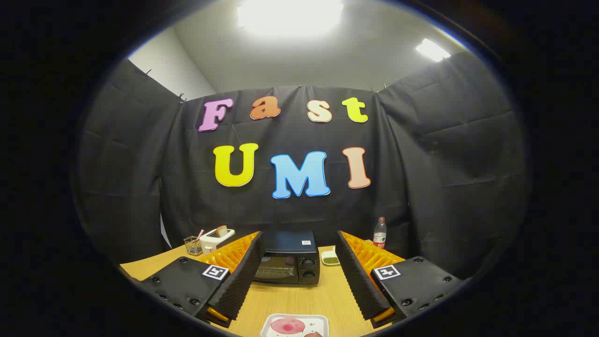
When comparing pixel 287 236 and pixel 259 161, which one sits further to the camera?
pixel 259 161

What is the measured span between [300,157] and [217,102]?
3.114 feet

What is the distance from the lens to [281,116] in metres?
1.02

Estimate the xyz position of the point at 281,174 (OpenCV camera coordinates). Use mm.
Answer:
(-130, 1, 918)

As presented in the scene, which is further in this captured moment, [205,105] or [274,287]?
[205,105]

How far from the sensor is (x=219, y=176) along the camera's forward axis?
35.24 inches

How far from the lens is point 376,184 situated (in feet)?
3.06

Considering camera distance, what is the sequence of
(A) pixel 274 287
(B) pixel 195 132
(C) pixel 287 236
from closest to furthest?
(A) pixel 274 287
(C) pixel 287 236
(B) pixel 195 132

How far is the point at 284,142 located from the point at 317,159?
0.25m

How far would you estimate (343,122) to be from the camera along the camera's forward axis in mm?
1034

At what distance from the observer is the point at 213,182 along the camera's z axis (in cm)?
88.0

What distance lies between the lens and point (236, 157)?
0.93 meters

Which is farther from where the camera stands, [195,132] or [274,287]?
[195,132]

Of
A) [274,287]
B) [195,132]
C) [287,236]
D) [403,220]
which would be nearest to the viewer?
[274,287]

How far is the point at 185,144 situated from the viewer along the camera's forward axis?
36.76 inches

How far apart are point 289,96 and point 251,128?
16.83 inches

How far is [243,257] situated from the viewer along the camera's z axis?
9.1 centimetres

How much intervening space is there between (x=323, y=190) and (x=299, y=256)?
56.9 centimetres

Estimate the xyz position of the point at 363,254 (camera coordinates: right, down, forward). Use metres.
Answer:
(0.045, 0.069, 0.094)

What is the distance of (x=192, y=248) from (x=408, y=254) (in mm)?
1238

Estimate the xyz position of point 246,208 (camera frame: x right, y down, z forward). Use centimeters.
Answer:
(-34.1, 23.7, 85.9)

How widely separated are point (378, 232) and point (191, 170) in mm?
1217

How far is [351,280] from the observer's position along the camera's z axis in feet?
0.26
